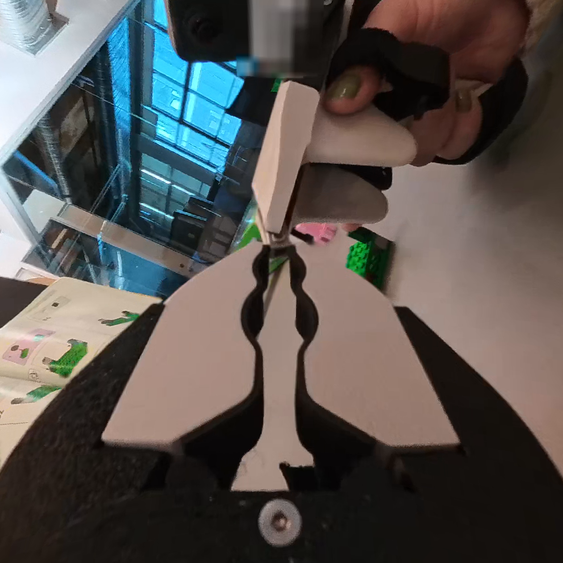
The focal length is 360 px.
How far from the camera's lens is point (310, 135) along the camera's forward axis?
0.132m

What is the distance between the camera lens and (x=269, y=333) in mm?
473

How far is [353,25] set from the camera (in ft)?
0.619

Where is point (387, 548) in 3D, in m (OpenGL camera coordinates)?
(0.014, -0.035, -0.048)

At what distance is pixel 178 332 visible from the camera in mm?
86

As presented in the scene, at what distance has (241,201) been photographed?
14.413ft

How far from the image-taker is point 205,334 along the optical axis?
0.283 ft

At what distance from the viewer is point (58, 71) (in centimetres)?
280.2

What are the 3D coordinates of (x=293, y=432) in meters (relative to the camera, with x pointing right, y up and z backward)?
(0.008, -0.119, -0.287)

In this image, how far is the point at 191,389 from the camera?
0.073 m

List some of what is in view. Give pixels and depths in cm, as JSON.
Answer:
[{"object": "open instruction booklet", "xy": [10, 354], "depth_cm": 45.2}]
